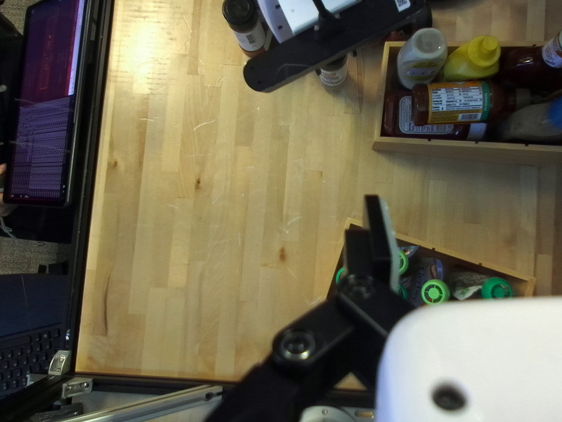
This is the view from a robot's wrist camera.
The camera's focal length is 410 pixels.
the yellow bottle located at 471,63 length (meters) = 0.068
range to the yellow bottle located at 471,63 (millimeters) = 511
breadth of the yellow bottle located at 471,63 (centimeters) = 4.5
